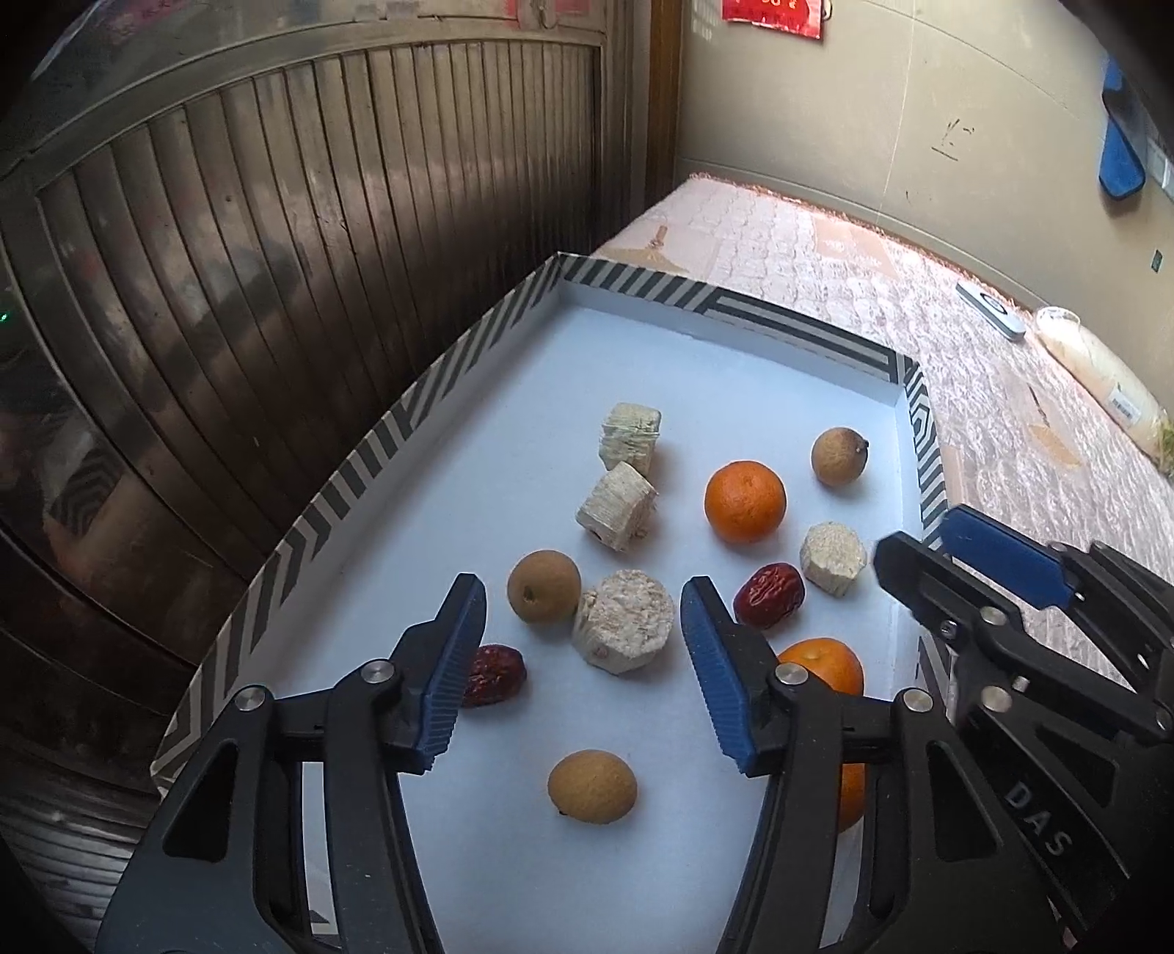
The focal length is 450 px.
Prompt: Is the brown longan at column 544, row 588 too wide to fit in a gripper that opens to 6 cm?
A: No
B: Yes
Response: A: No

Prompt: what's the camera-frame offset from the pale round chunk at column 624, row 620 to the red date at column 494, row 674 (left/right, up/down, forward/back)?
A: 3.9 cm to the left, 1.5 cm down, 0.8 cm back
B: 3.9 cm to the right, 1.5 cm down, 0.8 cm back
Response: A: 3.9 cm to the left, 1.5 cm down, 0.8 cm back

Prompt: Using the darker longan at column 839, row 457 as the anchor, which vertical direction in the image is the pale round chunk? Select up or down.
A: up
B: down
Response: B: down

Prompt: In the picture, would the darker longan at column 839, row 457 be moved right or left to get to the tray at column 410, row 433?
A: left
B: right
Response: A: left

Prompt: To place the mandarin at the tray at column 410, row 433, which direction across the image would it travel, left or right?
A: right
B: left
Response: B: left

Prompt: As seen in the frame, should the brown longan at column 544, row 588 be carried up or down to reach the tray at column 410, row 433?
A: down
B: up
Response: B: up

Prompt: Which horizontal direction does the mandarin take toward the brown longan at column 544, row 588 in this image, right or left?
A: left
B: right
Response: A: left

